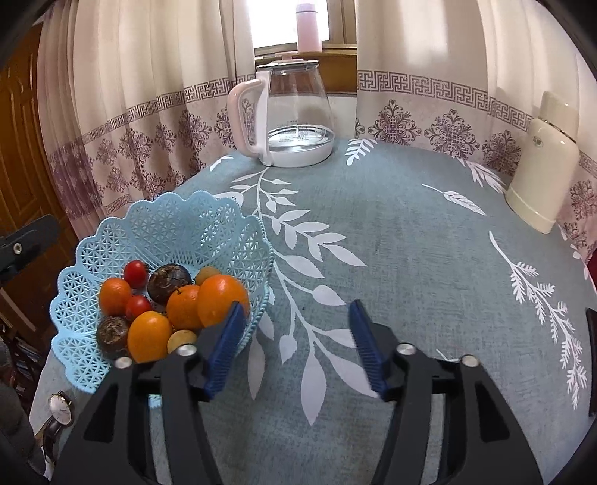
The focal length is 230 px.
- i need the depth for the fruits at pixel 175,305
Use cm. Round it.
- approximately 15cm
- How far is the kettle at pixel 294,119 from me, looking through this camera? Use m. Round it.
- approximately 0.36m
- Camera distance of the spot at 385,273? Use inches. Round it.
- approximately 8in
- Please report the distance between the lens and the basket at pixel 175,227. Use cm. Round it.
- approximately 23cm
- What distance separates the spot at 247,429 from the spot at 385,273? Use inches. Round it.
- approximately 7in
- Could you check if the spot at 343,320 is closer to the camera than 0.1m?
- no
